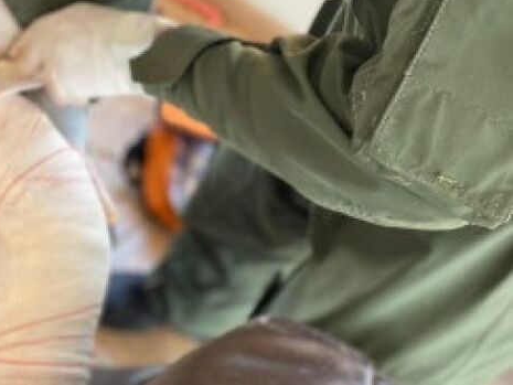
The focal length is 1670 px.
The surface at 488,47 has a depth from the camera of 1.2 m.
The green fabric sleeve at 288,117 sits 1.4 m from the camera.
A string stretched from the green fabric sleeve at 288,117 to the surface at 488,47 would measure 0.2 m.
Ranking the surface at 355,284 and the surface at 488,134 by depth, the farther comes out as the surface at 355,284.
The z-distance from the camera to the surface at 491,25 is 1.2 m.
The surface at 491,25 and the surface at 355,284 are 0.4 m apart.
